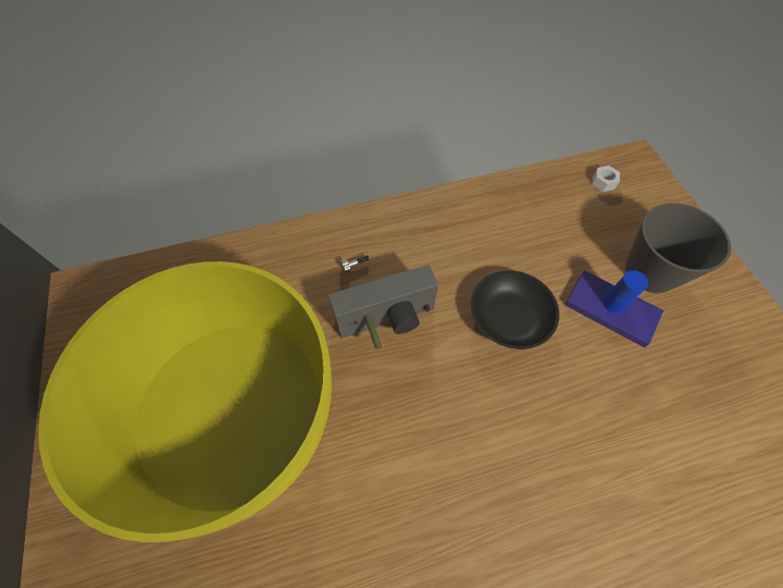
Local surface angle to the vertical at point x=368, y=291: 90 degrees
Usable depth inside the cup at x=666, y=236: 6 centimetres
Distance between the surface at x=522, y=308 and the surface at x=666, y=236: 17 centimetres
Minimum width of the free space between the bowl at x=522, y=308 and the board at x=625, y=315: 2 centimetres
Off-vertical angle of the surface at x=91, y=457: 10 degrees
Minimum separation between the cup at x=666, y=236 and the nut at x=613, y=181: 8 centimetres
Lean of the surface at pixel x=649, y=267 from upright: 12 degrees
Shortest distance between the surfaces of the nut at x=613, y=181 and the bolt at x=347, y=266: 28 centimetres
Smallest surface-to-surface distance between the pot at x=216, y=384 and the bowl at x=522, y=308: 14 centimetres
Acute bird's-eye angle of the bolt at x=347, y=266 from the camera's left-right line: 24 degrees
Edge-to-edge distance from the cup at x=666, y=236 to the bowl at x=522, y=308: 9 centimetres
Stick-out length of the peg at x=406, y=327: 2 centimetres
